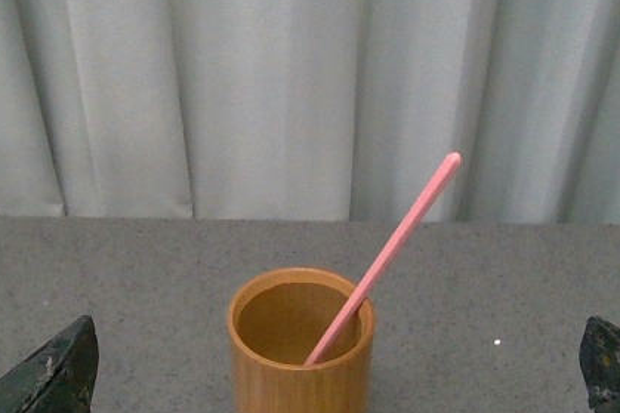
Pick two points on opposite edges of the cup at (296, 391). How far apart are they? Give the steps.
Real size ≈ 7.2 cm
Opposite edges: (234, 391), (366, 391)
Size in the image = 366 - 234 = 132 px
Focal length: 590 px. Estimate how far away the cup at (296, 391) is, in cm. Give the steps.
Distance = focal length × real size / size in the image = 590 × 7.2 / 132 = 32.2 cm
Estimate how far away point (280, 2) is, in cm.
52.2
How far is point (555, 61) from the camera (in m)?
0.568
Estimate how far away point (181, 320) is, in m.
0.504
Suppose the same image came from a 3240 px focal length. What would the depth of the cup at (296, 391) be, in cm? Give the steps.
Distance = focal length × real size / size in the image = 3240 × 7.2 / 132 = 176.7 cm
